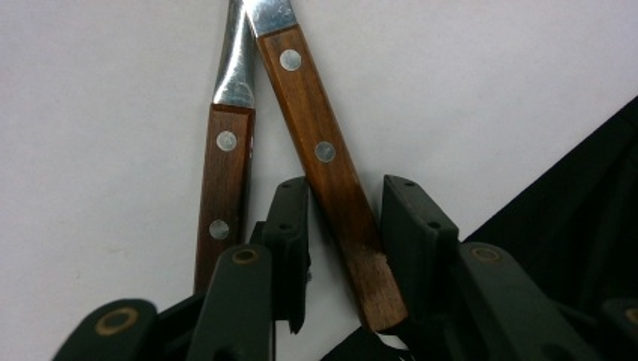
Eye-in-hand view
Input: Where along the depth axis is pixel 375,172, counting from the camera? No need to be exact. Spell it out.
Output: eleven centimetres
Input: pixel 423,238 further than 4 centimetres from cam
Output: yep
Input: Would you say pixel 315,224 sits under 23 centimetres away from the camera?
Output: yep
